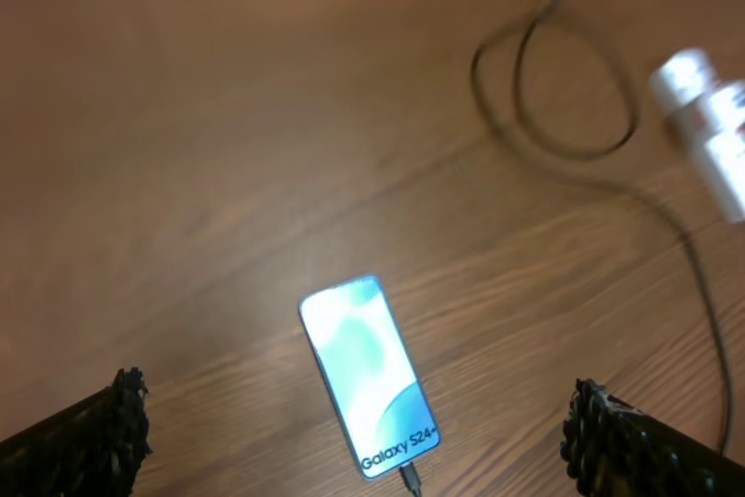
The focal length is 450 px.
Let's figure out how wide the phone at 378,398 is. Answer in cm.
7cm
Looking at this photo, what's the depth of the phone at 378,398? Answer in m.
0.38m
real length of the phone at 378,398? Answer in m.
0.16m
